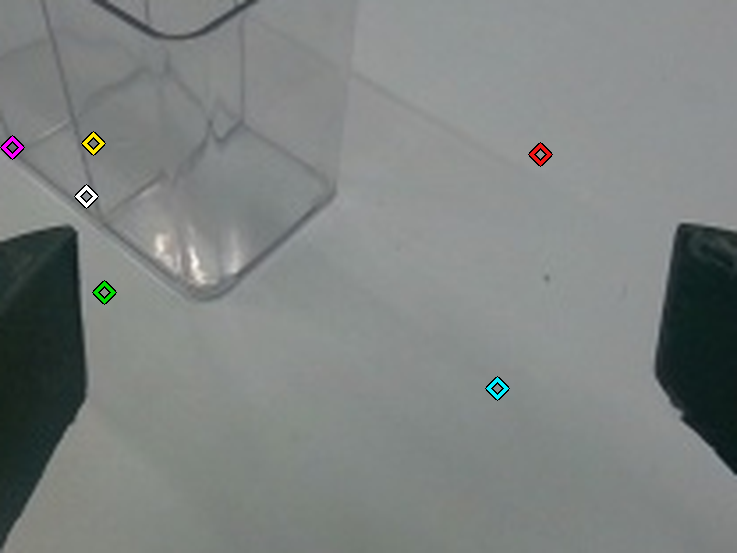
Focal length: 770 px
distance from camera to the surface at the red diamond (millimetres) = 252
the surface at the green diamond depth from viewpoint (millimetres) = 206
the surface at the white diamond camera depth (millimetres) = 207
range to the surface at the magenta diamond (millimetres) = 223
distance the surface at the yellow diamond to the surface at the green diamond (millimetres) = 44
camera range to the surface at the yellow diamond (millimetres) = 182
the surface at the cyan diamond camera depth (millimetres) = 200
